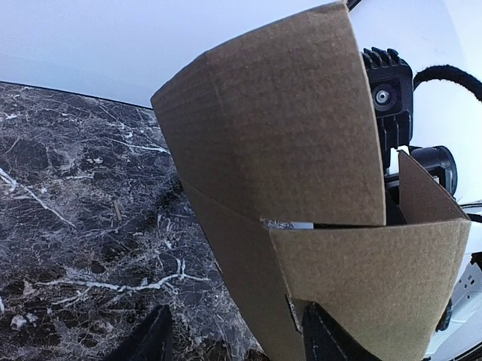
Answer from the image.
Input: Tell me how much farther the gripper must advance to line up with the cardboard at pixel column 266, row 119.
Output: 0.7cm
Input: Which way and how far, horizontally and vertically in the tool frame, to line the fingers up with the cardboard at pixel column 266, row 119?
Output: right 0.6cm and up 7.4cm
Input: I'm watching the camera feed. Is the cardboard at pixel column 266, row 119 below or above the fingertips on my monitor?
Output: above
